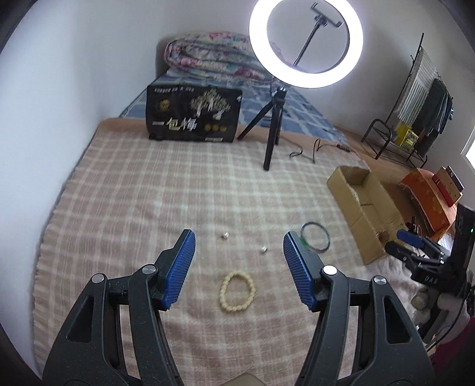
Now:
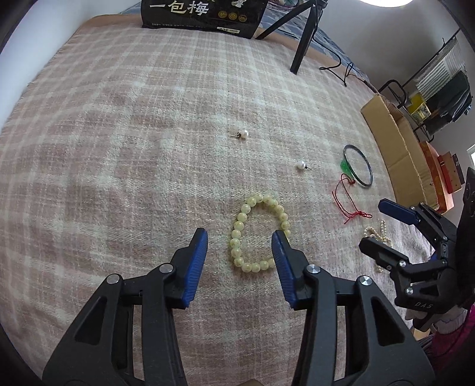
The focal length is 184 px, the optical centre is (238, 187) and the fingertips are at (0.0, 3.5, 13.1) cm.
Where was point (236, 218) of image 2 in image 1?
[222, 284]
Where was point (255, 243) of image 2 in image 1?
[234, 296]
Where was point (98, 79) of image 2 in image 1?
[129, 195]
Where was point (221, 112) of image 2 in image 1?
[211, 223]
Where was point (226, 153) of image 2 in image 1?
[215, 248]
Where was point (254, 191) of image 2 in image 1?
[232, 268]
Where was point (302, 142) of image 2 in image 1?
[265, 232]
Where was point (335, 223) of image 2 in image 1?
[289, 281]
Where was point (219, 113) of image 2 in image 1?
[210, 223]
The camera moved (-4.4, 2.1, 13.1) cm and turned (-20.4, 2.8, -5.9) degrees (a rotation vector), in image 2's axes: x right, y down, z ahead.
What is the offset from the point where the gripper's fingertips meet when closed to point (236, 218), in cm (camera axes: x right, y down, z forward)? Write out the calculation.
Match in image 1: (222, 284)
Lens distortion: too large to triangulate
Estimated depth ≈ 14.3 cm
Right of the camera = (x − centre x) × depth ÷ focal length = (236 − 238) × 14.3 ÷ 184 = -0.2 cm
Down from the camera = (y − centre y) × depth ÷ focal length = (218 − 187) × 14.3 ÷ 184 = 2.4 cm
Offset = (right, down, depth) − fingertips = (-0.2, 2.4, 14.3) − (0.0, 3.5, 13.1) = (-0.2, -1.1, 1.2) cm
If I closed now, would that point be between the fingertips? maybe
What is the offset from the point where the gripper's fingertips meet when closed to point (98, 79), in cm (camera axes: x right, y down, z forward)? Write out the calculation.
Match in image 1: (129, 195)
Lens distortion: too large to triangulate
Estimated depth ≈ 14.5 cm
Right of the camera ≈ -17.1 cm
Down from the camera ≈ -13.3 cm
Offset = (right, down, depth) − fingertips = (-17.1, -13.3, 14.5) − (0.0, 3.5, 13.1) = (-17.1, -16.8, 1.4) cm
If I closed now, would that point be between the fingertips? no
